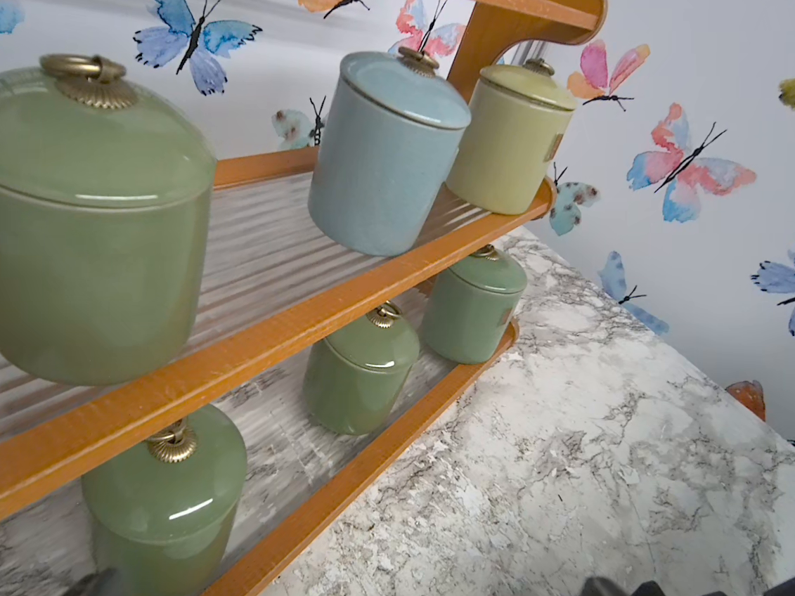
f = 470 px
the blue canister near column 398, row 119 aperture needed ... 75 mm.
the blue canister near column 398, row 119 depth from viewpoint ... 242 mm.
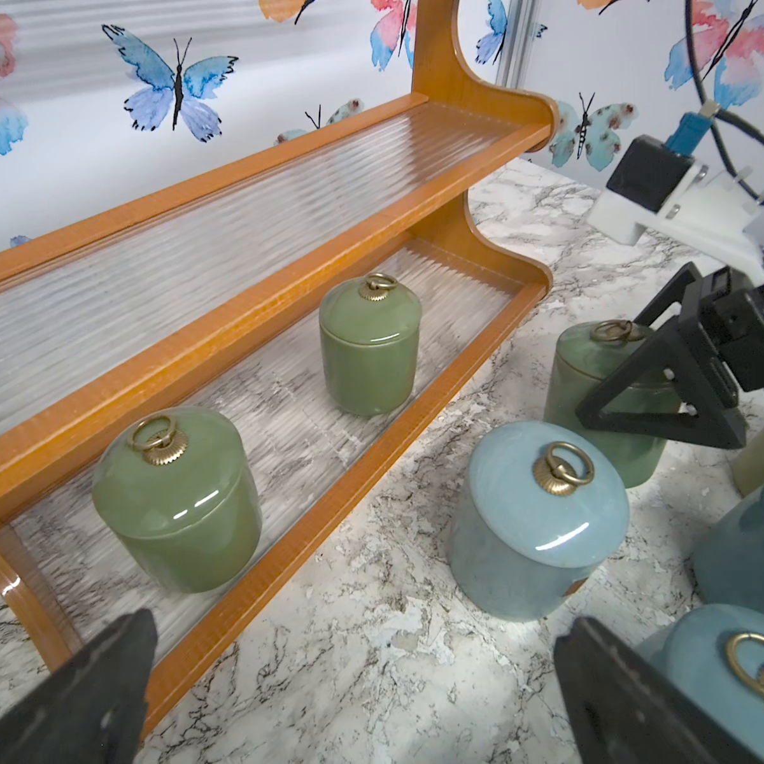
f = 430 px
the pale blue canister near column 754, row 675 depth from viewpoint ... 163 mm.
